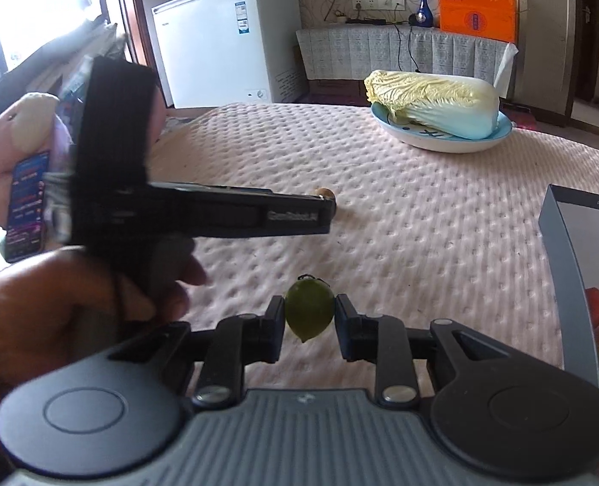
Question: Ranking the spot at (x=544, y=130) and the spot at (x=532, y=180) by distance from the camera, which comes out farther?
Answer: the spot at (x=544, y=130)

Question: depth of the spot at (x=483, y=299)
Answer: 19.8 cm, roughly.

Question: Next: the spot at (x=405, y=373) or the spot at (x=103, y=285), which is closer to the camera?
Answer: The spot at (x=405, y=373).

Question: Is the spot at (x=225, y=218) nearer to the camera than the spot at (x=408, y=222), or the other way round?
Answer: The closer one is the spot at (x=225, y=218).

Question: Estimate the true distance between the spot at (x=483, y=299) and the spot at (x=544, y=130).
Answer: Roughly 194.1 cm.

